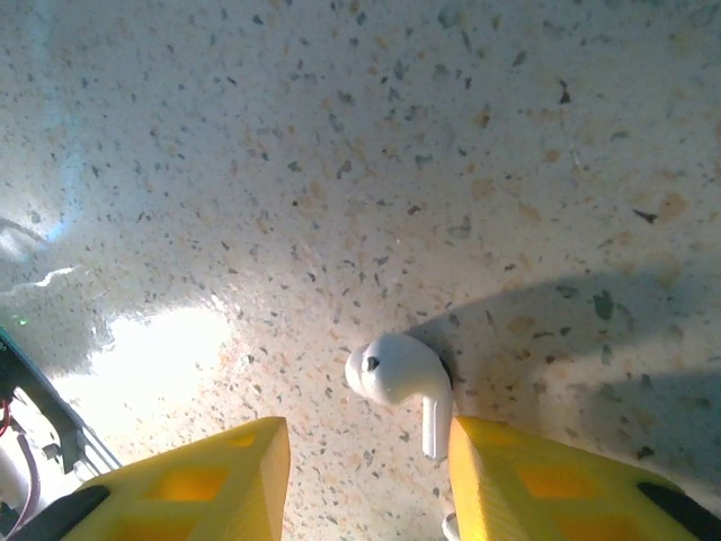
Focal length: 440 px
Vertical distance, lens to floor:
2.9 inches
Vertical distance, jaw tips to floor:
0.7 inches
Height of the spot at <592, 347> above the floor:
0.0 inches
